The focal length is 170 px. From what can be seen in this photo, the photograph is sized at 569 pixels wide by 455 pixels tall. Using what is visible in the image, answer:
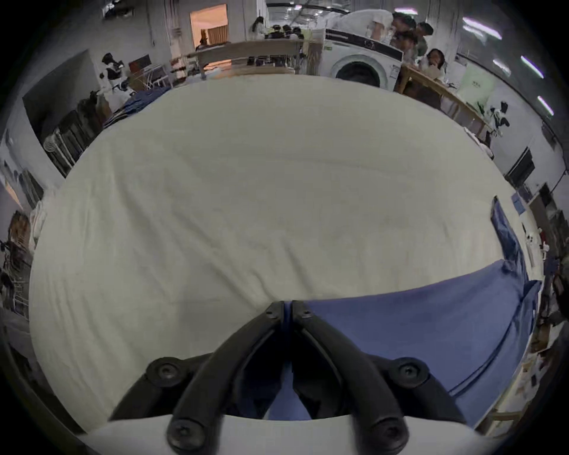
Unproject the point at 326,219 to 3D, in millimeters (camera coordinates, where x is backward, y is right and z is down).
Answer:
(-148, 37, -7)

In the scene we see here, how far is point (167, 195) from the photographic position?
0.157 metres

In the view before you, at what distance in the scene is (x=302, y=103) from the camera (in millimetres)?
281

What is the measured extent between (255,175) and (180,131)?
199mm

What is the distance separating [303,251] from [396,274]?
0.087 metres

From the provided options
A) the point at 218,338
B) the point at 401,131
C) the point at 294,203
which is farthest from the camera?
the point at 401,131

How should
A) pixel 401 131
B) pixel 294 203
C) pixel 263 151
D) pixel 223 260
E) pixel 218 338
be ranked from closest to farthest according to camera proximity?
pixel 218 338, pixel 223 260, pixel 294 203, pixel 263 151, pixel 401 131

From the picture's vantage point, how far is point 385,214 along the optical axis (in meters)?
0.153

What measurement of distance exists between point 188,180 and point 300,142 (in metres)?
0.147

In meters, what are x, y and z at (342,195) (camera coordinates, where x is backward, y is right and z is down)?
(-0.162, 0.058, -0.033)

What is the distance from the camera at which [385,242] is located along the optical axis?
139 mm

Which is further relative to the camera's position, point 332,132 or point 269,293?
point 332,132

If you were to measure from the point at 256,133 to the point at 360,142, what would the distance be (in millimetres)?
152

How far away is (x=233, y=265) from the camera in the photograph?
126 mm

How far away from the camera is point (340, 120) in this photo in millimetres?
248

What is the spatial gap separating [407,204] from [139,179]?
348mm

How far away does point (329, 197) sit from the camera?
0.160 meters

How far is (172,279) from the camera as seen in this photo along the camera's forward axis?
0.116 metres

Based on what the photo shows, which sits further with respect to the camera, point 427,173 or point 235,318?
point 427,173

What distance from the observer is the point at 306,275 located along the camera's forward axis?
12.4 centimetres

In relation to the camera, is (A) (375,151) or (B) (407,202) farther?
(A) (375,151)

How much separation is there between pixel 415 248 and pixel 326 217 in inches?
3.91

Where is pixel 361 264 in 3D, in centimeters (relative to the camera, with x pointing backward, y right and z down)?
(-12.9, 6.3, 3.0)
